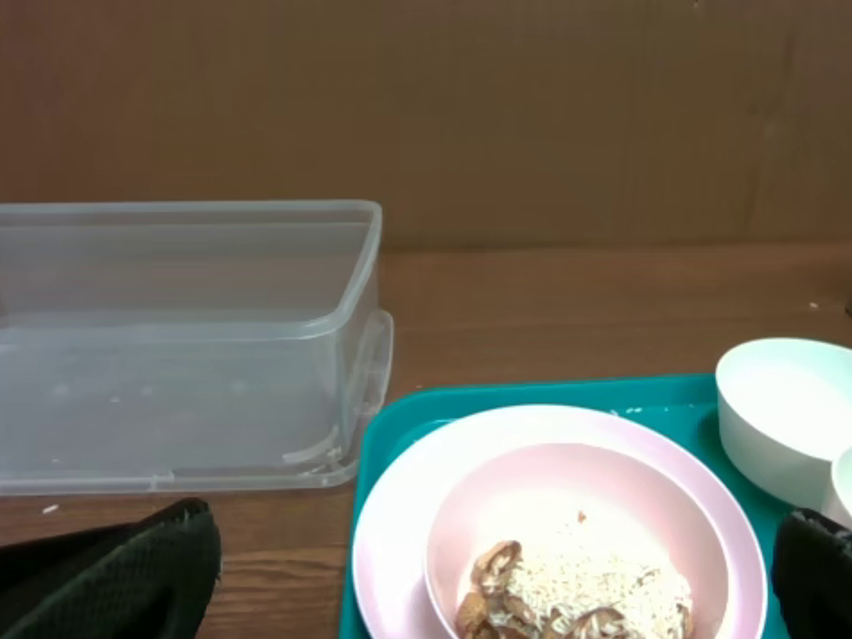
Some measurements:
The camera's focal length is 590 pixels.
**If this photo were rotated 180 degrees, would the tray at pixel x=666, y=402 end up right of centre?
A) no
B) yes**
A)

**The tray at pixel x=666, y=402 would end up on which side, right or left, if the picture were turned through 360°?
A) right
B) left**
A)

